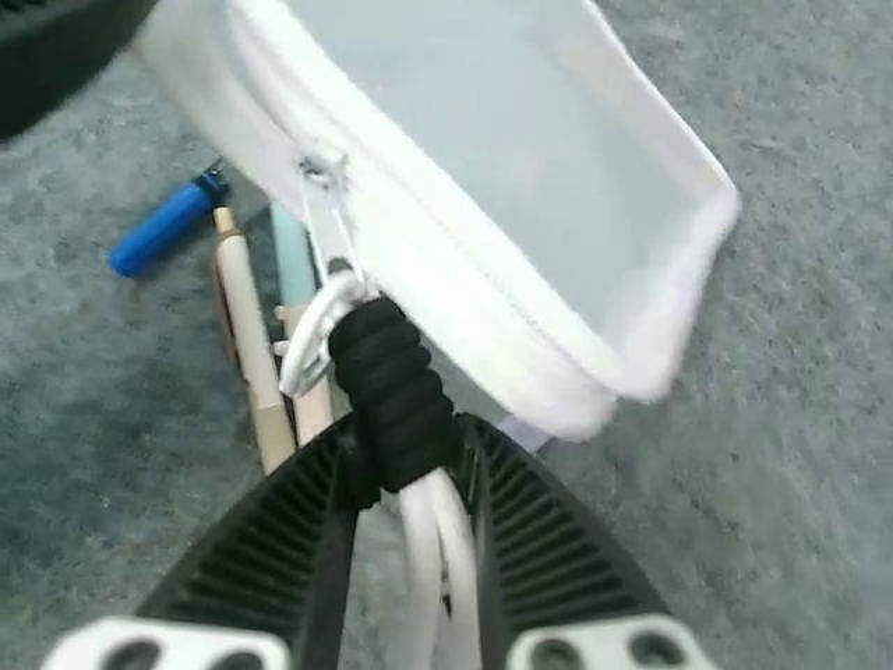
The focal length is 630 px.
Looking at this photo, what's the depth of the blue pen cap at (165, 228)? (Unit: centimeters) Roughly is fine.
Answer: 23 centimeters
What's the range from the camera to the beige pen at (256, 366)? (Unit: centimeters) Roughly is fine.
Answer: 22 centimeters
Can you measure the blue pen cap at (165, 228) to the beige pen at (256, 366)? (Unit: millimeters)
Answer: 63 millimeters
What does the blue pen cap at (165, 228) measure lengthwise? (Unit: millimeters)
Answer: 50 millimeters
